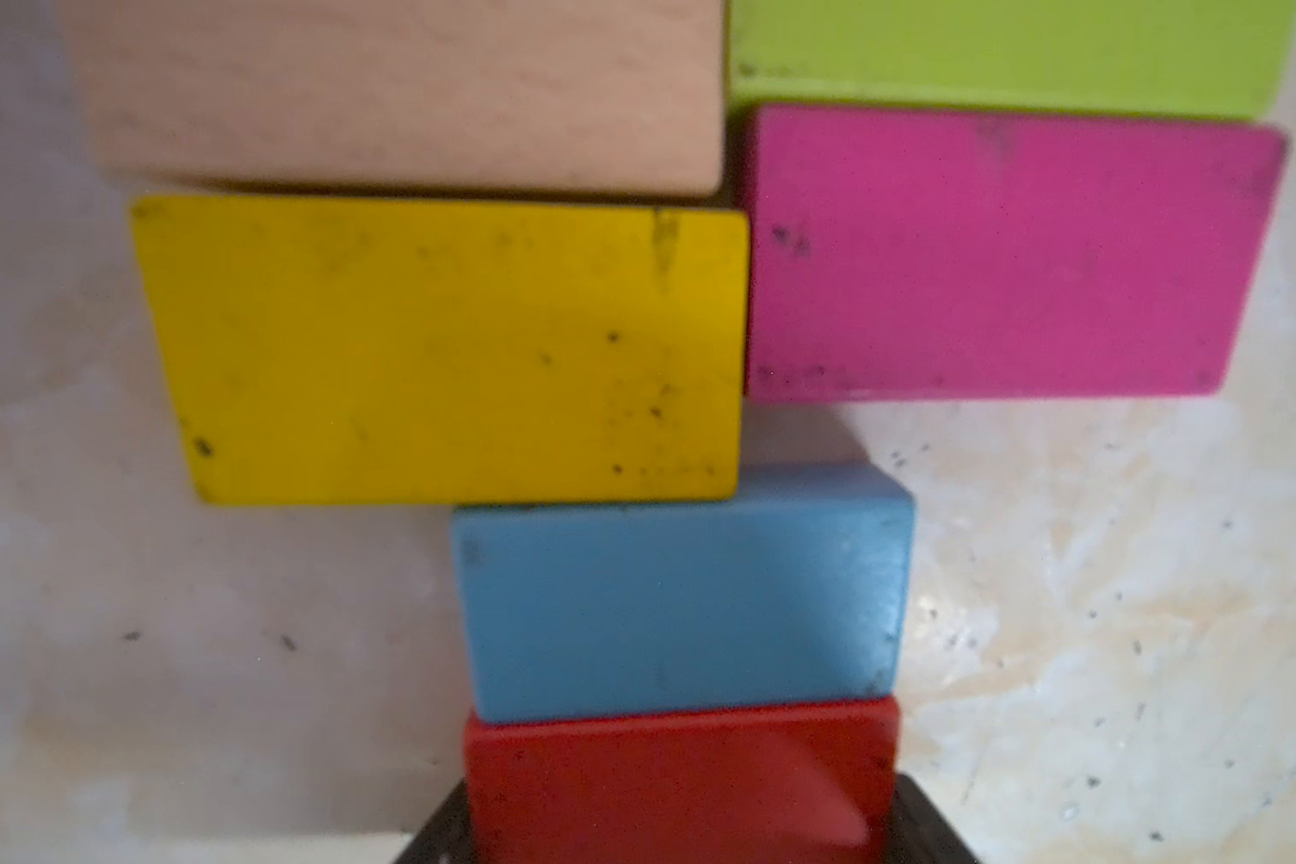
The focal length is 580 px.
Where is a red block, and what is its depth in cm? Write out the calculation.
Pixel: (676, 830)
Edge pixels: (470, 809), (893, 791)
Apparent size = √((893 − 470)² + (809 − 791)²) = 423 px
True size ≈ 6.0 cm
Depth = focal length × true size ÷ apparent size = 580 × 6.0 ÷ 423 = 8.2 cm
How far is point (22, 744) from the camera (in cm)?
8.7
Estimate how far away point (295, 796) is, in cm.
9.4
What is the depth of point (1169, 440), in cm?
9.0
